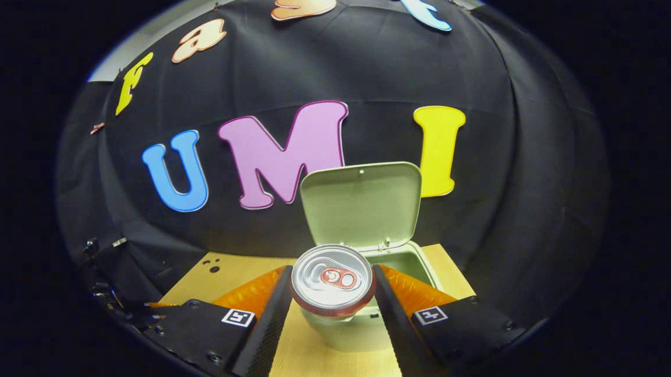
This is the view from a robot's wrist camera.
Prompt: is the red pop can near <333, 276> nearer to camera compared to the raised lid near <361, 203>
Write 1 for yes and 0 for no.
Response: 1

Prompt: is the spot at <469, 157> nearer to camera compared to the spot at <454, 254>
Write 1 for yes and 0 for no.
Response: 1

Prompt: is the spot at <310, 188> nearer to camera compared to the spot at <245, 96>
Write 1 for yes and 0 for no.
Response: 1

